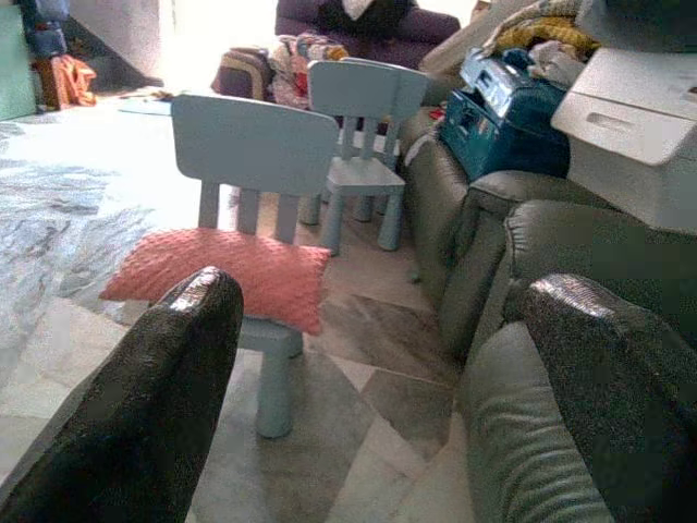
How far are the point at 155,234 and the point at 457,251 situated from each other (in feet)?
2.44

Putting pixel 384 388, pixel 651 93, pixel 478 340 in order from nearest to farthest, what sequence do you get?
pixel 651 93 < pixel 478 340 < pixel 384 388

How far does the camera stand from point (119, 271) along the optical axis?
0.86 m

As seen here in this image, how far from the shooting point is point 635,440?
69mm

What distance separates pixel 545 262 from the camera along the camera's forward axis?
764 millimetres

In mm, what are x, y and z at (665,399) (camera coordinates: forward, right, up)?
(63, 44, -20)

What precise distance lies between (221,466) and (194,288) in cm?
95.9

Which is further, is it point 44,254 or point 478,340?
point 44,254

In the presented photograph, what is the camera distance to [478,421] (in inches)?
29.75

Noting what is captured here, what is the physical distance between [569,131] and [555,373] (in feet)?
3.42

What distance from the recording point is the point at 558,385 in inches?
3.60

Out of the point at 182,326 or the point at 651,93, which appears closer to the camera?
the point at 182,326

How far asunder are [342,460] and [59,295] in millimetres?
929

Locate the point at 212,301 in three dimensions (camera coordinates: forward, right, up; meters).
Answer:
(0.082, -0.026, -0.008)

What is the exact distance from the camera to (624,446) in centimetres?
7.2

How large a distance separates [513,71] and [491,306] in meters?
0.72

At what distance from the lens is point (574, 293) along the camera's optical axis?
0.287 ft

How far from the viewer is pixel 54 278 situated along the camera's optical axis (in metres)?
1.32

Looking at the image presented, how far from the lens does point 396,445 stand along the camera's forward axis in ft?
3.36

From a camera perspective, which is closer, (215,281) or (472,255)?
(215,281)

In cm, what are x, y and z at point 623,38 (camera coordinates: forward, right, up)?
(87.4, 53.6, 43.5)

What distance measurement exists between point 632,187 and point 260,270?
75.7 cm

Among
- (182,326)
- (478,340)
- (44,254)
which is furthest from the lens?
(44,254)
